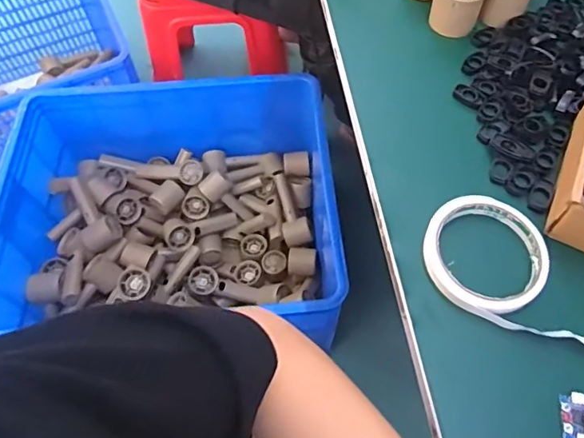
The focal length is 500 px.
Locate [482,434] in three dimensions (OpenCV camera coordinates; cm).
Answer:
(12.7, 13.8, 35.0)

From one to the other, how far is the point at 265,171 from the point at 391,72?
0.665 m

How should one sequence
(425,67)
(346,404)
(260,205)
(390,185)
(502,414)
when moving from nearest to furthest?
(346,404) → (502,414) → (390,185) → (425,67) → (260,205)

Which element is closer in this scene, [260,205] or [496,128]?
[496,128]

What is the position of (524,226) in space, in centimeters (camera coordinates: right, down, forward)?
(18.9, 0.3, 40.0)

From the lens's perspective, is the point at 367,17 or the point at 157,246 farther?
the point at 157,246

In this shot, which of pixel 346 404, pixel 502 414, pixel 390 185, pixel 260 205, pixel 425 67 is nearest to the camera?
pixel 346 404

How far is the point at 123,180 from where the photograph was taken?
110.0cm

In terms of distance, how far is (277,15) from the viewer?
0.876 meters

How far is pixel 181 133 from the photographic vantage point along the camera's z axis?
44.94 inches

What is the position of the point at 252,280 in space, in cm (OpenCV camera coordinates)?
(-8.1, 11.5, 106.1)

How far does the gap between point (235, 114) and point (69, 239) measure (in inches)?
16.43

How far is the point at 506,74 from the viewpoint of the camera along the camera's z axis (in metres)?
0.471

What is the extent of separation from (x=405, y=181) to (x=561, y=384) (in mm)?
190

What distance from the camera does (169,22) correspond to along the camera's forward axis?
984 mm

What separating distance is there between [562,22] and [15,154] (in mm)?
884

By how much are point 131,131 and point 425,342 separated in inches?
35.73

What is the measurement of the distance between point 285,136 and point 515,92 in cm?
71.4

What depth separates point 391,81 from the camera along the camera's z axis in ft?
1.598

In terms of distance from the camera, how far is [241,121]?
3.657 ft

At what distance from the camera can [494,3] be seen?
0.497 metres

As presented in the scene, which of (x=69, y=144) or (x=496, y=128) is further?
(x=69, y=144)

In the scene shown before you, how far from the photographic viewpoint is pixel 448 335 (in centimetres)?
37.9
